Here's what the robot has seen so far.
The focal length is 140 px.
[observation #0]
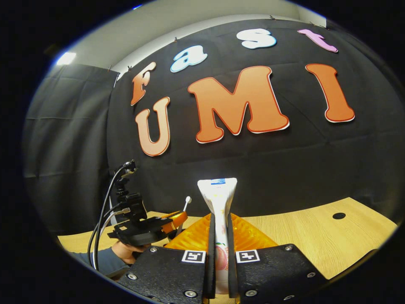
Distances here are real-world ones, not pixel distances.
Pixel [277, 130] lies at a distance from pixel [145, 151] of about 64cm.
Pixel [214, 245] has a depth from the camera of 8cm.
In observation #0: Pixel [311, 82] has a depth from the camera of 30cm.
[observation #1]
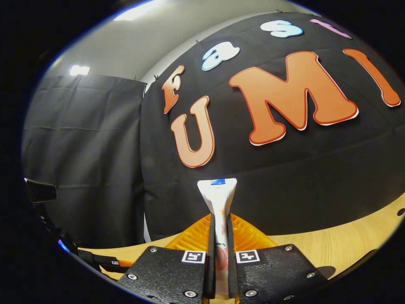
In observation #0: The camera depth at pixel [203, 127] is 52cm.
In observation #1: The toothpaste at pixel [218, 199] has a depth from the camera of 14cm.
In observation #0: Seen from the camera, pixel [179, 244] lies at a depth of 8cm.
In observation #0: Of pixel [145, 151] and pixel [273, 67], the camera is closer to pixel [273, 67].
